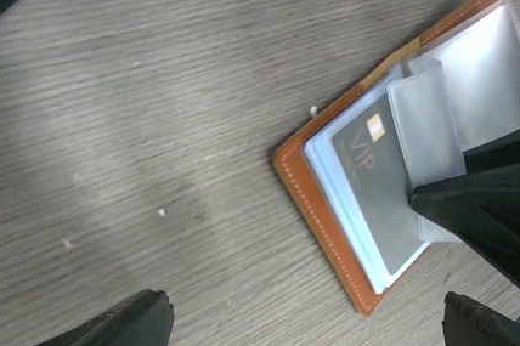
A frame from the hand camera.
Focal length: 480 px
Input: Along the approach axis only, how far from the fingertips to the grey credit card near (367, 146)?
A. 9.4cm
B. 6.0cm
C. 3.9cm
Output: A. 9.4cm
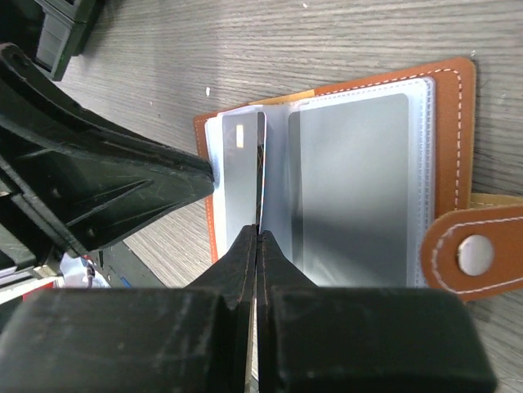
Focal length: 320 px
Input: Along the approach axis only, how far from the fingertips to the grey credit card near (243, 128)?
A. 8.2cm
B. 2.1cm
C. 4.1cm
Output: C. 4.1cm
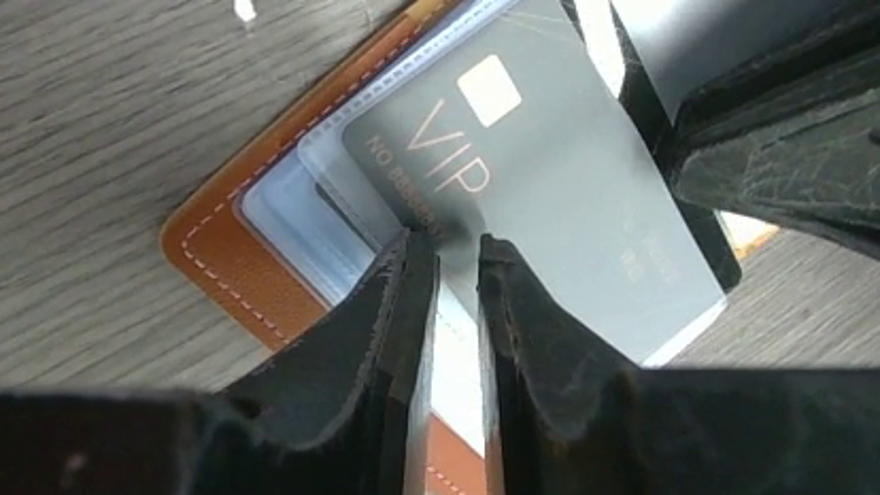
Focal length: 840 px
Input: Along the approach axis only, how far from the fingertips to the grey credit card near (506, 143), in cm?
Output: 1.6cm
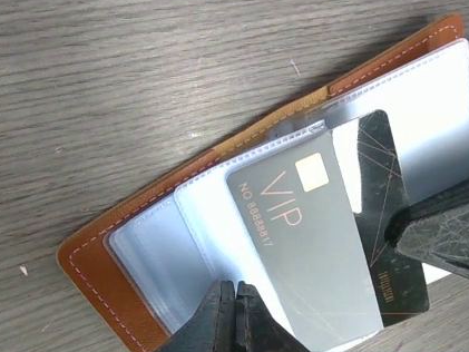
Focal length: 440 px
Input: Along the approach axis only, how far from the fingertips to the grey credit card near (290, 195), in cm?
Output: 1.9cm
